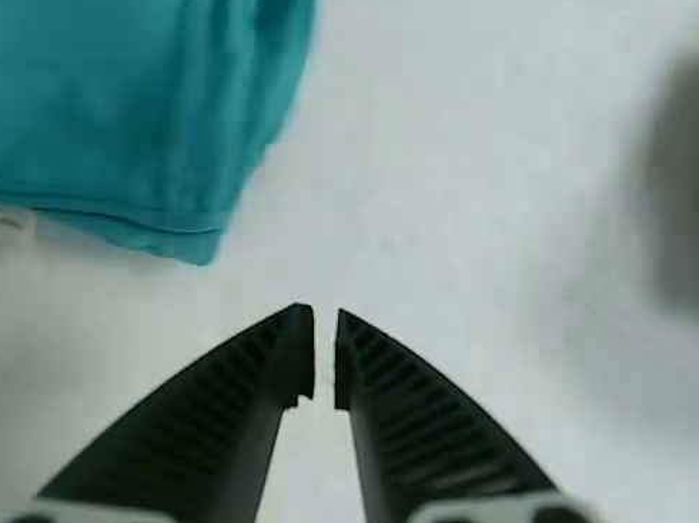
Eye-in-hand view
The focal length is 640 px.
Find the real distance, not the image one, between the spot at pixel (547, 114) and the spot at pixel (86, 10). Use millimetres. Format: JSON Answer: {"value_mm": 164}
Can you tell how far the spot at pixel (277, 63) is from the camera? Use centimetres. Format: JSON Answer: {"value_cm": 21.8}
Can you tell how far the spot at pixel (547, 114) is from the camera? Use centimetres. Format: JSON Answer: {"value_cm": 23.3}
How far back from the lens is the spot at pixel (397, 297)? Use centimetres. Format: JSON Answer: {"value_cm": 22.3}
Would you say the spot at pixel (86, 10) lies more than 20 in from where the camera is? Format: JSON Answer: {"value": false}
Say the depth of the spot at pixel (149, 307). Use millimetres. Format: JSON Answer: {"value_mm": 212}
